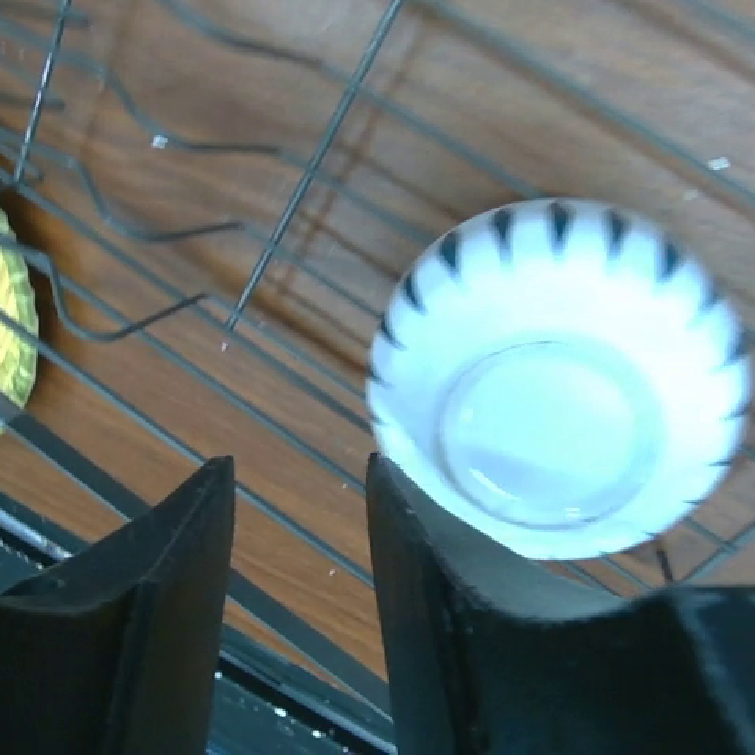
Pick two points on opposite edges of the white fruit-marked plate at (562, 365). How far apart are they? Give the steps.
Actual size ≈ 9.9 cm
Opposite edges: (425, 251), (699, 502)
Size in the image = √((699 - 425)² + (502 - 251)²) = 372 px
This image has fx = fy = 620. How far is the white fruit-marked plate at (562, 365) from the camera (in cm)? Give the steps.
Distance = focal length × actual size / size in the image = 620 × 9.9 / 372 = 16.5 cm
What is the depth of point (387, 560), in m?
0.10
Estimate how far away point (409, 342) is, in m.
0.17
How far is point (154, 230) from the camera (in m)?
0.26
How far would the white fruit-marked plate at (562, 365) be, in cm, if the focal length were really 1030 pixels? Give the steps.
Distance = focal length × actual size / size in the image = 1030 × 9.9 / 372 = 27.4 cm
